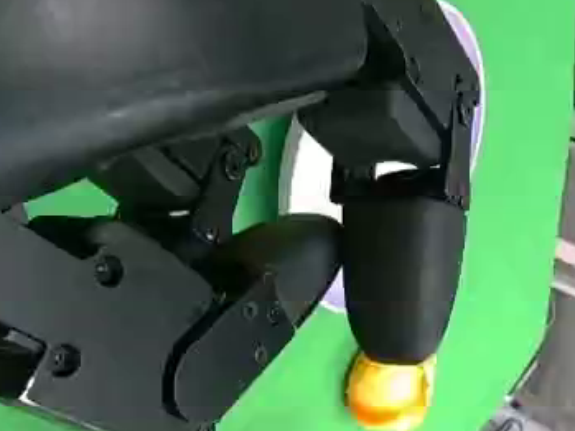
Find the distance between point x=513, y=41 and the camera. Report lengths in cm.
52.8 centimetres.

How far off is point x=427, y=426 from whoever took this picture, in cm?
65.1 centimetres.

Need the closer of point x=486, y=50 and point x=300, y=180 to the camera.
Point x=300, y=180.

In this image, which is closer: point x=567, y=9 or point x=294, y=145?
Point x=294, y=145.

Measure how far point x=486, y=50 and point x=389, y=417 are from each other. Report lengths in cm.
29.3 centimetres.

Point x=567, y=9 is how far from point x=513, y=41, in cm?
11.4 centimetres.

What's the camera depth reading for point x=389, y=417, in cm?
47.4 centimetres.

